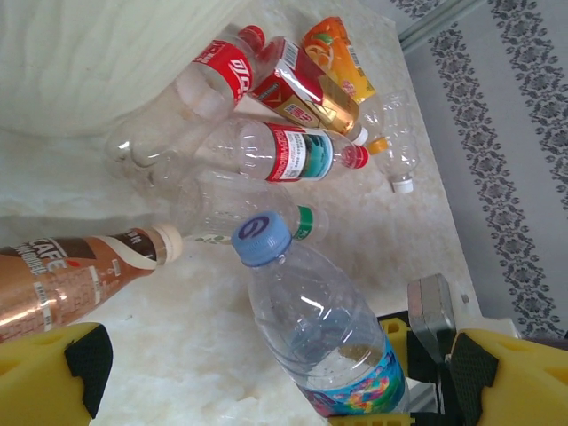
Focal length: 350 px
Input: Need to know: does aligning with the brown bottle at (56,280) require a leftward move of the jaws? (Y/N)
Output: Y.
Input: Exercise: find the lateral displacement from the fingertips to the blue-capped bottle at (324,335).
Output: Right by 2.6 cm.
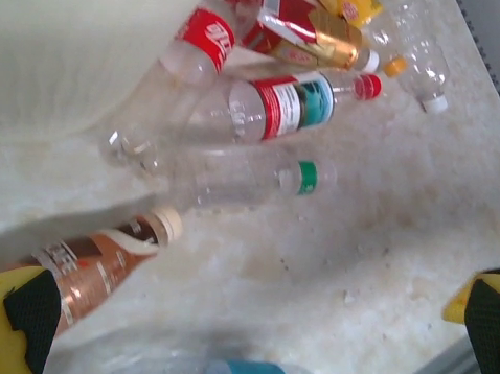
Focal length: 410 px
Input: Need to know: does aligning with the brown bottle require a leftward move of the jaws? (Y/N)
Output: Y.
